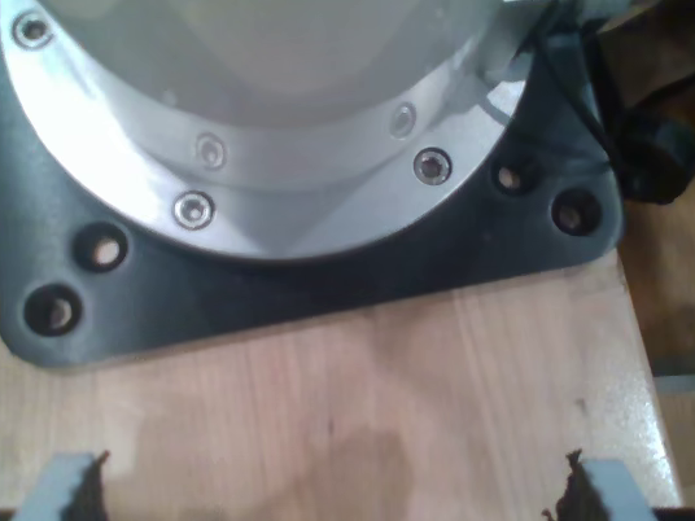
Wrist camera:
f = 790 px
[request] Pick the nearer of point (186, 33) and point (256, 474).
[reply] When point (186, 33) and point (256, 474) are compared by distance to the camera, the closer is point (186, 33).
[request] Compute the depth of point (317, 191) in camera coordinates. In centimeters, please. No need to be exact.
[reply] The camera is separated from point (317, 191) by 17 centimeters.
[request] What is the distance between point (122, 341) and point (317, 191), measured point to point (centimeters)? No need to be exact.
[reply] Measured in 3D, the distance from point (122, 341) to point (317, 191) is 5 centimeters.
